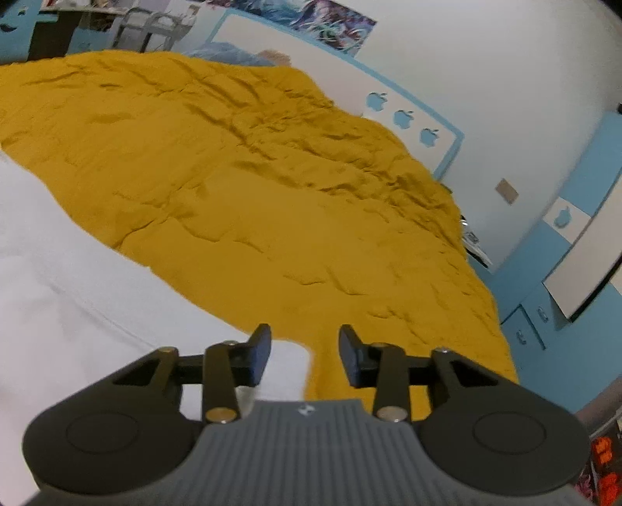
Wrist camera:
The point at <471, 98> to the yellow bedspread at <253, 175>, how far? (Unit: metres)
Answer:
I get 1.526 meters.
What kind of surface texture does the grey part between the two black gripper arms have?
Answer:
It has a ribbed texture of parallel ridges.
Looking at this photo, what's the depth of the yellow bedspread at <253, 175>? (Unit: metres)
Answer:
About 0.482 meters.
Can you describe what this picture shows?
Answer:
A gripper with two black fingers faces a bed with a yellow cover and a white sheet, in a room with blue and white furniture.
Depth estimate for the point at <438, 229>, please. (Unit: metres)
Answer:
Approximately 1.001 meters.
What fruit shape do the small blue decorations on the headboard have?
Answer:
They are shaped like apples.
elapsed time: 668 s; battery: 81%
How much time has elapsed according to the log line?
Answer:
668 seconds
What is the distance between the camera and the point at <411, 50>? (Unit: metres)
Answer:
The depth is 1.216 meters.
